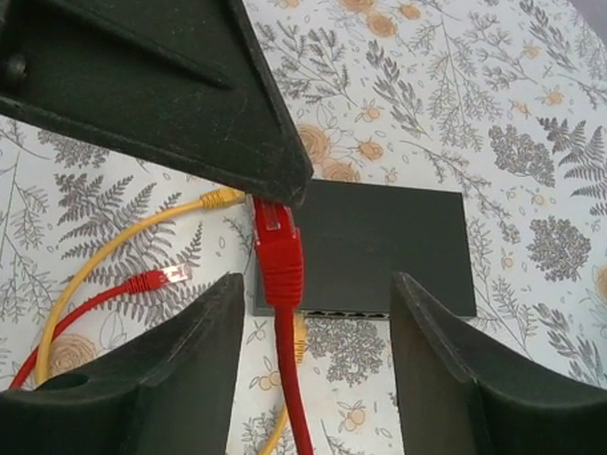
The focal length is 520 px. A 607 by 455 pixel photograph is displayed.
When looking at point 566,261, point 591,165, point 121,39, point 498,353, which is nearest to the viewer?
point 498,353

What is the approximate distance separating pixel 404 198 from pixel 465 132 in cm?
11.6

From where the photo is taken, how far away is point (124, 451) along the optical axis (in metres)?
0.06

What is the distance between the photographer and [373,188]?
1.299ft

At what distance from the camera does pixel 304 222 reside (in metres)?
0.38

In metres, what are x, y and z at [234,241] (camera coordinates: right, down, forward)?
(-0.050, 0.010, 0.388)

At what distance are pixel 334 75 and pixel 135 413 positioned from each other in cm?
43.3

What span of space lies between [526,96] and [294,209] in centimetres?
27.6

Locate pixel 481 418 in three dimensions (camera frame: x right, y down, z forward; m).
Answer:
(0.022, 0.023, 0.063)

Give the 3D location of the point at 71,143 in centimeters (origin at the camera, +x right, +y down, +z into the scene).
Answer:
(-17.4, -6.4, 39.6)

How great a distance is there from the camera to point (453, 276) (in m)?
0.38

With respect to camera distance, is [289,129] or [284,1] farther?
[284,1]

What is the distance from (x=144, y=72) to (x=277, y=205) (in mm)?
50

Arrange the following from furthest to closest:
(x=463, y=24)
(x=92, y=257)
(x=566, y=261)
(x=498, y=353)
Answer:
(x=463, y=24)
(x=566, y=261)
(x=92, y=257)
(x=498, y=353)

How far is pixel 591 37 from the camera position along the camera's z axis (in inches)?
21.55

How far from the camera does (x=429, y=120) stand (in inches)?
18.22

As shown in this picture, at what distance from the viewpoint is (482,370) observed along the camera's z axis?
0.265 feet

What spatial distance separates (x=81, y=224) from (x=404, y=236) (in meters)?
0.23

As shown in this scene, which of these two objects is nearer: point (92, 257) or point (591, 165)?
point (92, 257)

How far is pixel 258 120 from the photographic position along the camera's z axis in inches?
5.17

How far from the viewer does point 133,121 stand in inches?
4.64

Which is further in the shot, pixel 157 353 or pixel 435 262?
pixel 435 262

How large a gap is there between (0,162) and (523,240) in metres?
0.41
